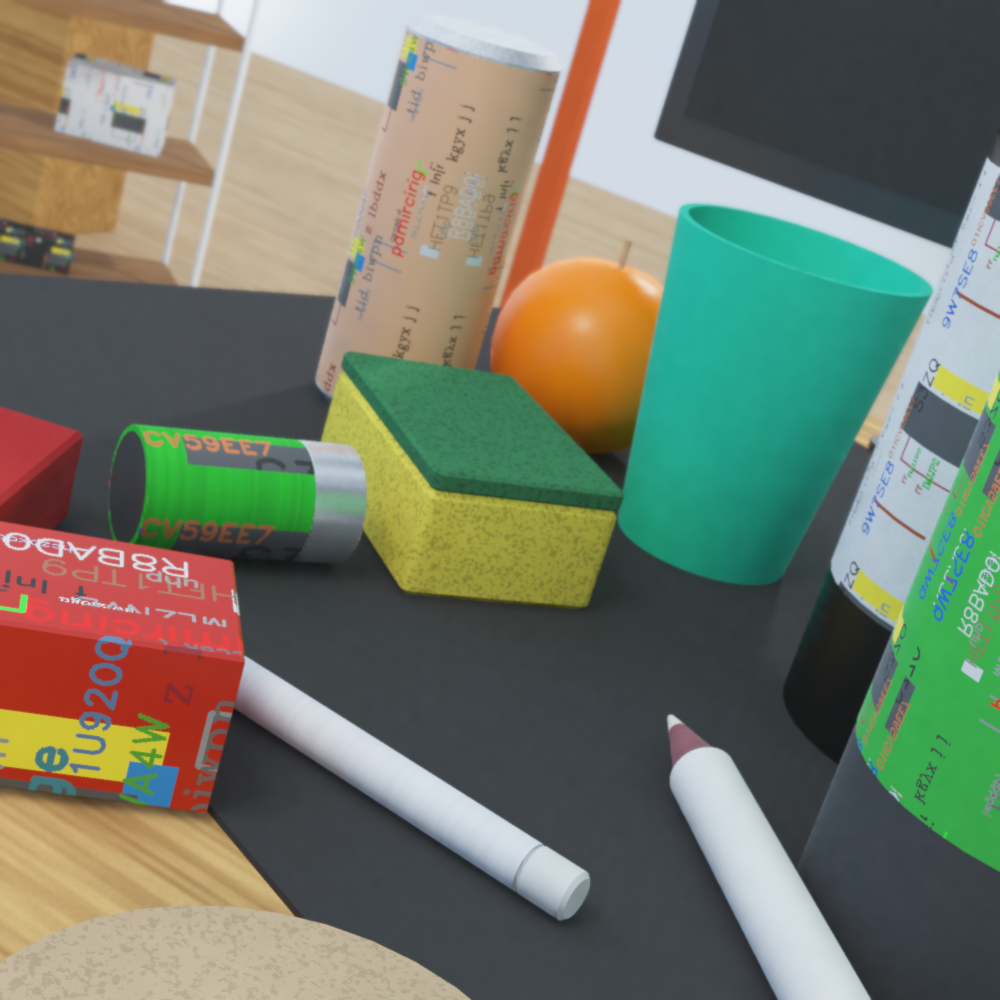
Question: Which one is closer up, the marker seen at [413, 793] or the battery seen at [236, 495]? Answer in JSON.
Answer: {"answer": "marker"}

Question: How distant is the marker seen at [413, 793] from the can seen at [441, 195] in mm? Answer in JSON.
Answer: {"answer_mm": 254}

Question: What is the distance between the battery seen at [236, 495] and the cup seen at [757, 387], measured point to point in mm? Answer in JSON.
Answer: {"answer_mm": 167}

